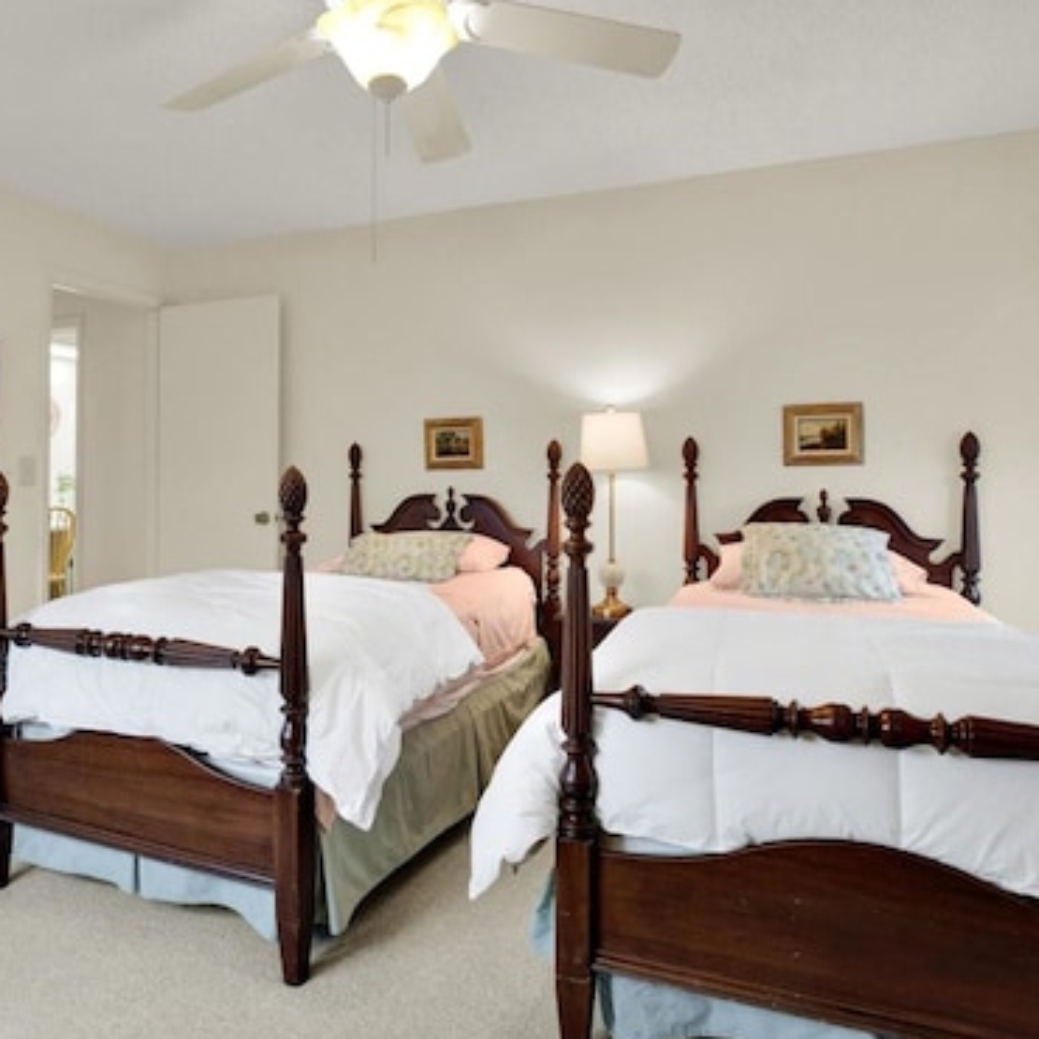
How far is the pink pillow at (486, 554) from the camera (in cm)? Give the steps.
Edge pixels: (460, 555), (509, 555)
True size ~ 22.5 cm
Apparent size = 509 - 460 = 49 px
Focal length ~ 840 px
Distance from the camera = focal length * true size / apparent size = 840 * 22.5 / 49 = 385.7 cm
